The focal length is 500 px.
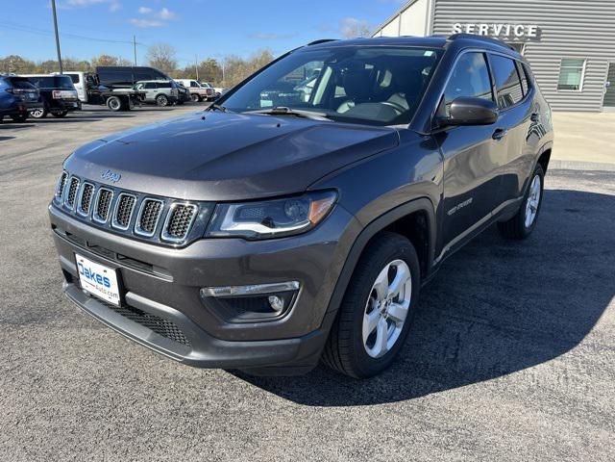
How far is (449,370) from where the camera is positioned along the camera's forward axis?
2785 millimetres

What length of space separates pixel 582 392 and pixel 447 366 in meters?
0.69

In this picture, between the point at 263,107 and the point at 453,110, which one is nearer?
the point at 453,110

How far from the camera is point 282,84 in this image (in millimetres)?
3619

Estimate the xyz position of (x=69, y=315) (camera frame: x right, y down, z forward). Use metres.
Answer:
(-1.61, 0.57, 3.37)

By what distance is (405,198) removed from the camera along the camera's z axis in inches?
100

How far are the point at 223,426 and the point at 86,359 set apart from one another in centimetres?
104

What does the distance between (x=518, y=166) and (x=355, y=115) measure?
1984mm

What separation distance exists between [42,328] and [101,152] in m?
1.38

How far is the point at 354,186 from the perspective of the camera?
221 cm

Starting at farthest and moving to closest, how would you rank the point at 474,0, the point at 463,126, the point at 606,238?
the point at 474,0
the point at 606,238
the point at 463,126

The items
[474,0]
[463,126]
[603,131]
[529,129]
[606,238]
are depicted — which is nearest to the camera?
[463,126]

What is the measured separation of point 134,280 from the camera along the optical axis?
2.19 meters

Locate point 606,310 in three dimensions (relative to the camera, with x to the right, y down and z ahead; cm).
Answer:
(216, 57, 358)

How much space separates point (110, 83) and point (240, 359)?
1349 inches

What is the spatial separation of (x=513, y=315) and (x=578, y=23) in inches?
927

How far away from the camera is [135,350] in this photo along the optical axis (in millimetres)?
2945

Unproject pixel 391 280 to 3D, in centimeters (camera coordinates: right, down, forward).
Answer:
(45, 27, 267)

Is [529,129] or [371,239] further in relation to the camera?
[529,129]

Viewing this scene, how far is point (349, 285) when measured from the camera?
7.56 ft

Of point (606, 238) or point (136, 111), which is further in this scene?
point (136, 111)

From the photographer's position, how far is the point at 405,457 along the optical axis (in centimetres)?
214

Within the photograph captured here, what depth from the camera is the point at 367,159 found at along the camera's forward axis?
2.36m
